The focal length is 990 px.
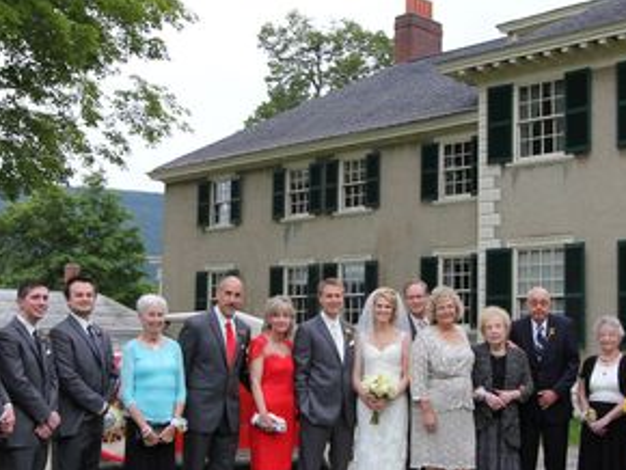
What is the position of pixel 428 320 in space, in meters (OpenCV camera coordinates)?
(0.97, 0.72, 8.28)

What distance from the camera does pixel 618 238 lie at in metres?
17.8

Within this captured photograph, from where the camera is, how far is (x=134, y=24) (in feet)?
59.2

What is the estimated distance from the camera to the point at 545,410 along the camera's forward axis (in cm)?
806

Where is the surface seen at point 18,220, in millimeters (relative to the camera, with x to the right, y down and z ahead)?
(-15549, -708, 53856)

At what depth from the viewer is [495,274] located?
779 inches

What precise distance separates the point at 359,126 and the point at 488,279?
18.8 ft

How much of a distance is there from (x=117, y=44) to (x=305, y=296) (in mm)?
8257

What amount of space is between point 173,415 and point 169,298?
21.9 meters

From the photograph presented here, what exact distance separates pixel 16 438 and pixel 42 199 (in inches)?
1878

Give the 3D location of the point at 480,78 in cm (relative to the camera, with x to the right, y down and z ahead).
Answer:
(340, -317, 2009)

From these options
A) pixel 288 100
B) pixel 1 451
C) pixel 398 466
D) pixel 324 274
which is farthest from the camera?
pixel 288 100

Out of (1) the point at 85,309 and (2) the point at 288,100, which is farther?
(2) the point at 288,100

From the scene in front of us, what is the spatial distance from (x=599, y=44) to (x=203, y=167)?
12.7 metres

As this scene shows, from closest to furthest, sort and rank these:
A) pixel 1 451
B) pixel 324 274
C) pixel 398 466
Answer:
pixel 1 451, pixel 398 466, pixel 324 274

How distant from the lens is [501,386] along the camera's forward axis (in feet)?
25.9

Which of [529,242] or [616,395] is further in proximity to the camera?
[529,242]

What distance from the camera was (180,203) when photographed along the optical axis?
1131 inches

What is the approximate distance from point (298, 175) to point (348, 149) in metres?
2.03

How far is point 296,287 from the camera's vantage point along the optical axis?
2489 cm

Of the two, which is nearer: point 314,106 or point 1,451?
point 1,451

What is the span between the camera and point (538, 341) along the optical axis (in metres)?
8.17

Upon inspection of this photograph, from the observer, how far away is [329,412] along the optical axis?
25.6ft
